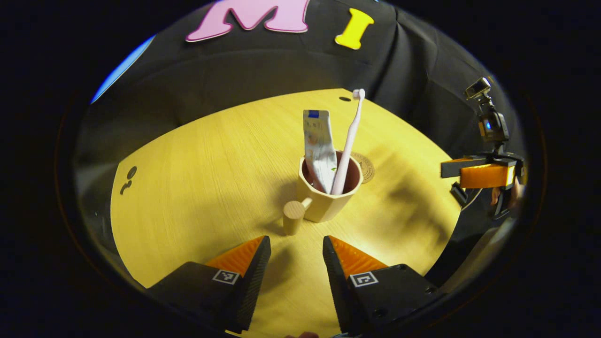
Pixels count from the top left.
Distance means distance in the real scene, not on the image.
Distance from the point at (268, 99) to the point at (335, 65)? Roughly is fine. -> The direct distance between the point at (335, 65) and the point at (268, 99) works out to 337 millimeters.
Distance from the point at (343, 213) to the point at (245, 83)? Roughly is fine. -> The direct distance between the point at (245, 83) and the point at (343, 213) works out to 494 millimeters.
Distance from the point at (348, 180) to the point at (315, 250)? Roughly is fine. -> The direct distance between the point at (315, 250) and the point at (348, 180) works out to 124 millimeters.
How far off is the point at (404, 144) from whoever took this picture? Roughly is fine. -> In this image, the depth of the point at (404, 144) is roughly 387 millimeters.
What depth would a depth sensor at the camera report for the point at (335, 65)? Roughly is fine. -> The z-distance from the camera to the point at (335, 65) is 461 millimeters.
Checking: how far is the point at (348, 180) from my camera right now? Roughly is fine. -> Along the camera's viewing axis, the point at (348, 180) is 185 millimeters out.
